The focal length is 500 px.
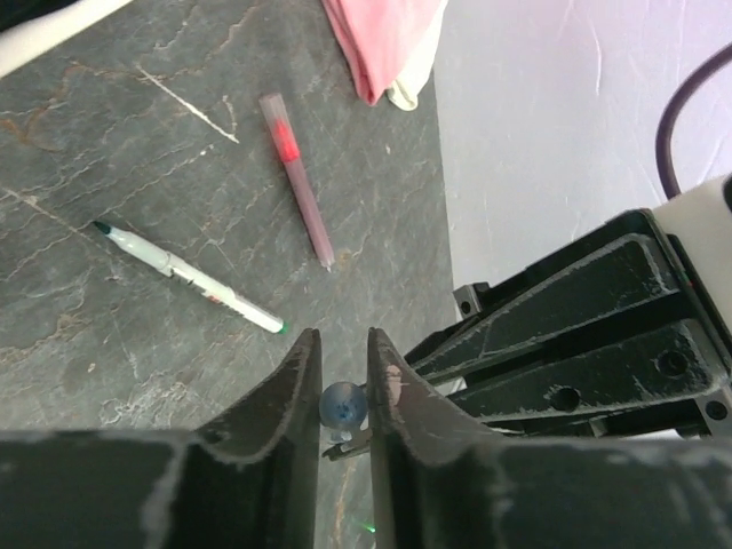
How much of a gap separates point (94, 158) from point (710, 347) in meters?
0.227

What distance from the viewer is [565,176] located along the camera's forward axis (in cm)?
57.2

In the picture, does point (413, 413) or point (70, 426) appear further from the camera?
point (70, 426)

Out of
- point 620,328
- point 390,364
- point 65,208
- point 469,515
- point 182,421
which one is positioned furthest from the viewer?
point 182,421

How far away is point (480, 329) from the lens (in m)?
0.173

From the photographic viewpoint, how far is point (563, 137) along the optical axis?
1.824 feet

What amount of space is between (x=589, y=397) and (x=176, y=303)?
0.591 feet

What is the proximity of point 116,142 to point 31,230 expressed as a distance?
5.1 centimetres

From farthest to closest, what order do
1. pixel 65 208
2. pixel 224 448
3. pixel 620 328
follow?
pixel 65 208 > pixel 620 328 > pixel 224 448

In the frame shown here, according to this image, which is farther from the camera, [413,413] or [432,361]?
[432,361]

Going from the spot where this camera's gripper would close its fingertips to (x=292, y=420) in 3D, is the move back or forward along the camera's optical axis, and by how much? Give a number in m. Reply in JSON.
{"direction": "back", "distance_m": 0.069}

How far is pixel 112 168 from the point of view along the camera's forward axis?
200mm

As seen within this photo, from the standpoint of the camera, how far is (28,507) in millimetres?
30

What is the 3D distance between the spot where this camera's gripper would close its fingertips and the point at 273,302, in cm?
16.1

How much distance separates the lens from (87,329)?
0.193 m

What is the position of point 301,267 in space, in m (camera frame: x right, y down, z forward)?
(-0.043, -0.005, 0.328)

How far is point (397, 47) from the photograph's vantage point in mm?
388

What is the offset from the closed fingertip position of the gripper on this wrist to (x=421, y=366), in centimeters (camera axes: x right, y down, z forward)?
(2.6, 1.3, 2.4)

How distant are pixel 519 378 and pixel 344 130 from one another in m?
0.259

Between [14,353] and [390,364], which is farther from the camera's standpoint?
[14,353]

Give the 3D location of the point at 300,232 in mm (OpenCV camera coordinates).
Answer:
(-44, -27, 325)

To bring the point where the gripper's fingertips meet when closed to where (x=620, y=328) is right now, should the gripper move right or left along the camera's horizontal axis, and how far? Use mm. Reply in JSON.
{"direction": "right", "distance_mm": 88}

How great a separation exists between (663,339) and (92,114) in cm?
21.8

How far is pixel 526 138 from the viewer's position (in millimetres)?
571

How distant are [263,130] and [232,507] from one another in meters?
0.268

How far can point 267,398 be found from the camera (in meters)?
0.090

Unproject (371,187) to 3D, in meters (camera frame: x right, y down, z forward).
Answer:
(0.004, -0.073, 0.416)
